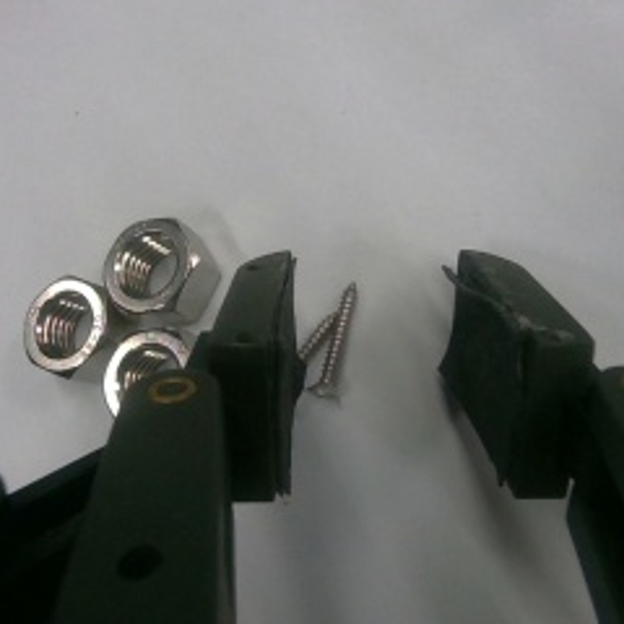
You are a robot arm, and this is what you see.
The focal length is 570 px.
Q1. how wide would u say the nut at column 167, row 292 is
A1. Roughly 2.3 cm

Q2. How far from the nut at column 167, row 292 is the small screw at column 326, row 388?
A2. Roughly 3.7 cm

